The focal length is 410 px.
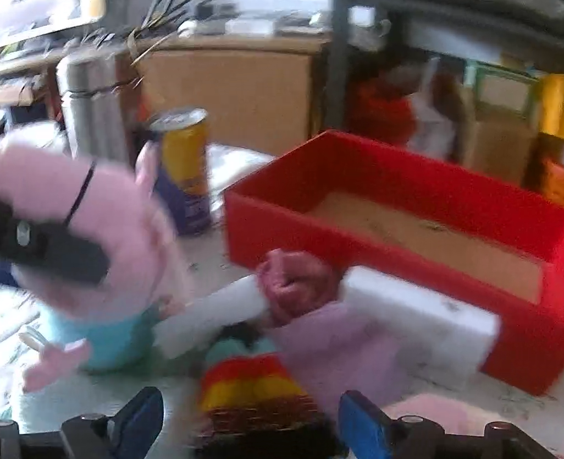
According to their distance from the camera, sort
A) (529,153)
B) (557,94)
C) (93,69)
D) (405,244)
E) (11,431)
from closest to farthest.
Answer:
(11,431)
(93,69)
(405,244)
(557,94)
(529,153)

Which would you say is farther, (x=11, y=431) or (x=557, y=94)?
(x=557, y=94)

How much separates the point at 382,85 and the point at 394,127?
90mm

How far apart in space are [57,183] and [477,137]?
72.3 centimetres

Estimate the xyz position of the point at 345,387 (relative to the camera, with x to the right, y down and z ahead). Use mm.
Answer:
(36, 85, 211)

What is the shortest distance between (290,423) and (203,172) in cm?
25.0

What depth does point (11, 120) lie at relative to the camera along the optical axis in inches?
46.03

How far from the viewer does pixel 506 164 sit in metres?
0.695

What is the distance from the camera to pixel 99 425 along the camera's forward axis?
81mm

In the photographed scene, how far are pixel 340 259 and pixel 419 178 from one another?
179mm

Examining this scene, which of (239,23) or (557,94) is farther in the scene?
(239,23)

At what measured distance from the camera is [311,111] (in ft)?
2.442

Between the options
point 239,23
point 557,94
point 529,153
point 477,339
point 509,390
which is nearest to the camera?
point 477,339

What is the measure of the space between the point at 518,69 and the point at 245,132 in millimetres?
656

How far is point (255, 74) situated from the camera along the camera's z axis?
74.9 centimetres

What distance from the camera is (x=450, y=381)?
0.780ft

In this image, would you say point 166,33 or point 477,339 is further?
point 166,33

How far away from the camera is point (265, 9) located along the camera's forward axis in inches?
39.00

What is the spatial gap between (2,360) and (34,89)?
1.066 metres

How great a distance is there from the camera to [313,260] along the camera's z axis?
0.263 meters

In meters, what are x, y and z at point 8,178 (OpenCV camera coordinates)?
(-0.095, -0.022, 0.121)

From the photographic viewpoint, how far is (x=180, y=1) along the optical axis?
1.094 metres

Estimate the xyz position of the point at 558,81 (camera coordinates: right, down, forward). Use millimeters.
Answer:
(466, -272, 547)
